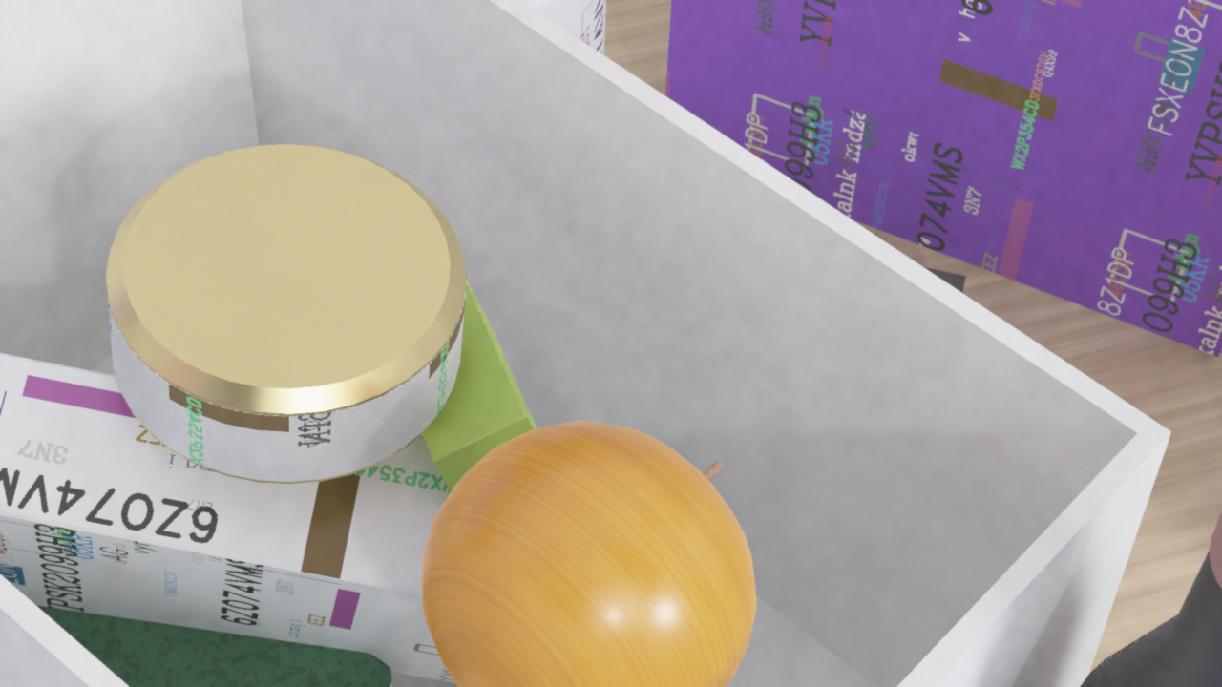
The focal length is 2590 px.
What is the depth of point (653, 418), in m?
0.710
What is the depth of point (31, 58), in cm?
67.0
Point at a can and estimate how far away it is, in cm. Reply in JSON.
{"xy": [285, 312], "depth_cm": 60.4}
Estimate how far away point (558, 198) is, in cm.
67.3
